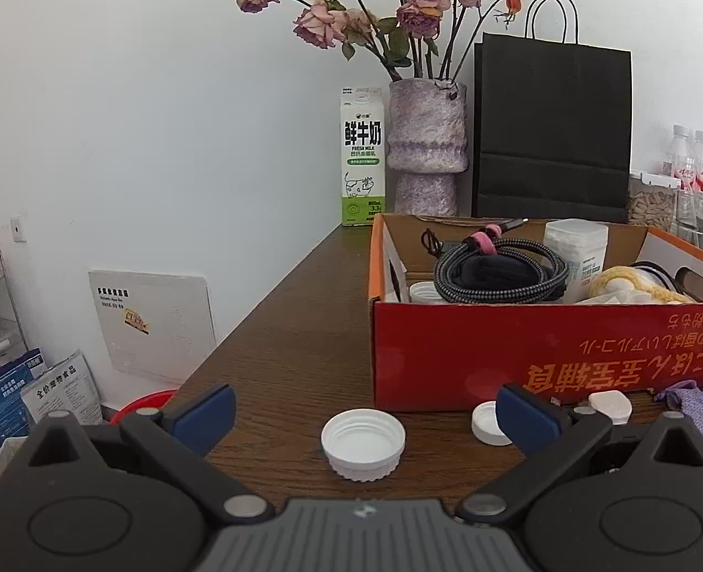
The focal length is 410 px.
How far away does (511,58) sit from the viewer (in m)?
0.54

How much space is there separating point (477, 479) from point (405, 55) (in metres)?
0.59

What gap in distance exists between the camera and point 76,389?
1104 millimetres

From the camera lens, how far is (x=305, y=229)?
0.82m

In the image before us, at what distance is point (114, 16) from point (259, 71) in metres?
0.48

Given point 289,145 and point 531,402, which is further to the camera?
point 289,145

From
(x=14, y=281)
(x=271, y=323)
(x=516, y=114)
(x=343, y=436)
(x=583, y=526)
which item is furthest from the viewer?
(x=14, y=281)

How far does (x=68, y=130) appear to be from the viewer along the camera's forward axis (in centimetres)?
87.0

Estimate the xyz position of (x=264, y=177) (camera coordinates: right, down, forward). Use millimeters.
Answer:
(-178, -220, 803)

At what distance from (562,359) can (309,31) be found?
49.3 centimetres

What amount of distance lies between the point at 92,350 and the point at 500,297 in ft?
4.31

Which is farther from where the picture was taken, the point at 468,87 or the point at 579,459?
the point at 468,87

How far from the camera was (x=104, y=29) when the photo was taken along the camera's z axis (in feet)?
2.46

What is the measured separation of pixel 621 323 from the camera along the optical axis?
0.20 m

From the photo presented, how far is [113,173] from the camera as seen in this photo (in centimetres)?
88.3

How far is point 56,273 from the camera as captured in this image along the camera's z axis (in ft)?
3.47

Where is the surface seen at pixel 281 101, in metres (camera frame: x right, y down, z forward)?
(-0.139, -0.361, 0.739)

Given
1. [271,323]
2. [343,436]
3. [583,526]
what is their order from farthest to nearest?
[271,323] → [343,436] → [583,526]

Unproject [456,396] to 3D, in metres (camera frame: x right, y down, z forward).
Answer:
(0.060, 0.064, 0.224)

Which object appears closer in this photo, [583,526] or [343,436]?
[583,526]

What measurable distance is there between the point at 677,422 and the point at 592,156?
24.03 inches

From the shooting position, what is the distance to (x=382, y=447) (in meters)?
0.19

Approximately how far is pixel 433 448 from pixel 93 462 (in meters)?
0.18
